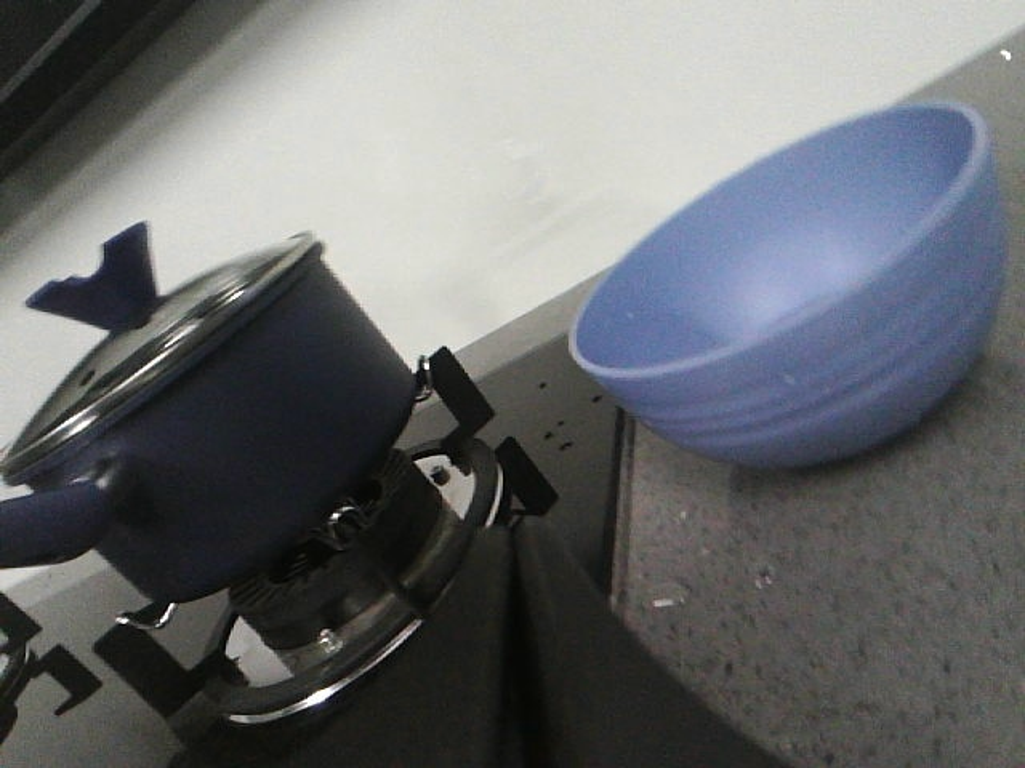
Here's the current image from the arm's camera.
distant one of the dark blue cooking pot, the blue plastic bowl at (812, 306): dark blue cooking pot
